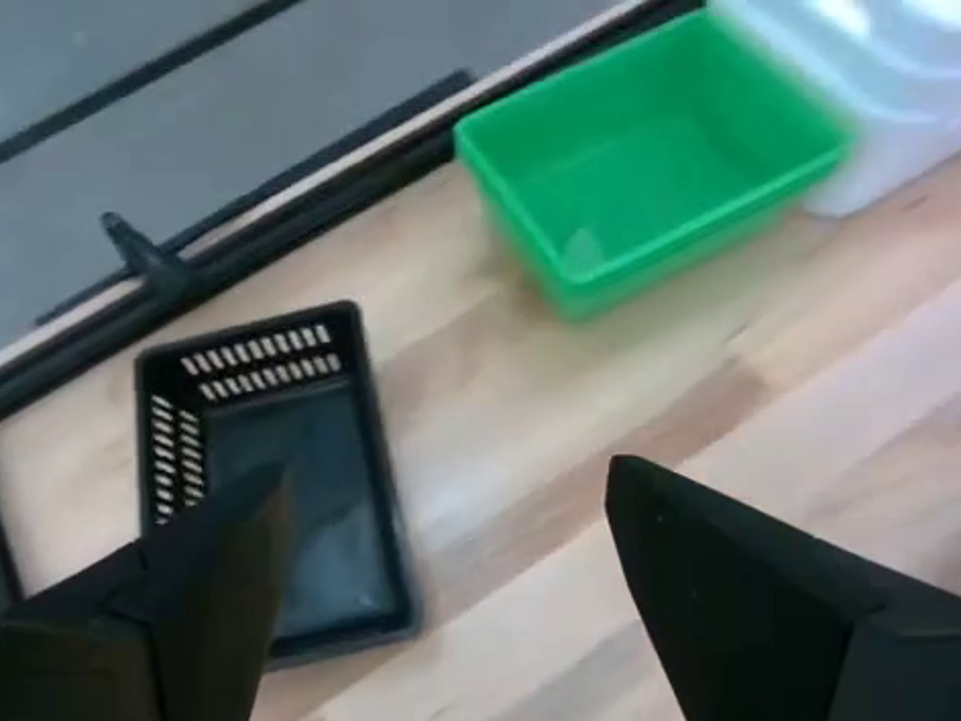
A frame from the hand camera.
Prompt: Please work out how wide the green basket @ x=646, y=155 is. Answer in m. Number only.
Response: 0.157

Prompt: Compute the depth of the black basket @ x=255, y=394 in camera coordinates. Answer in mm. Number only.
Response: 363

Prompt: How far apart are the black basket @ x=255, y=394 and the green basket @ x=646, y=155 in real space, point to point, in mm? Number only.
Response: 262

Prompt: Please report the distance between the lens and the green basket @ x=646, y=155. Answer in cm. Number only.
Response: 37.9

